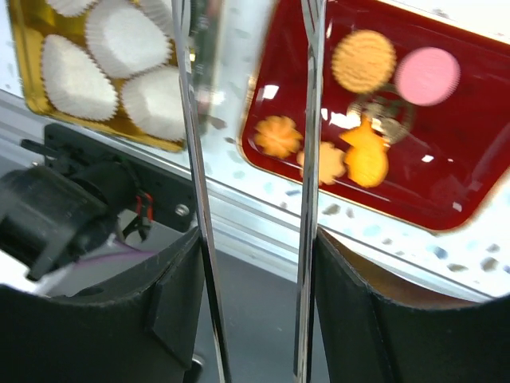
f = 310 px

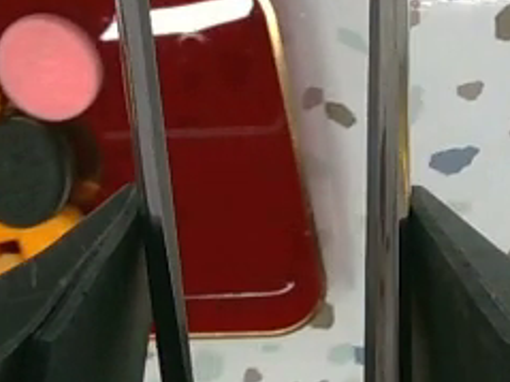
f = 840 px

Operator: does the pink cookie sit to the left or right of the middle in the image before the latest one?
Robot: Right
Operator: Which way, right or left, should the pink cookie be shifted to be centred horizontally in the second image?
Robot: Right
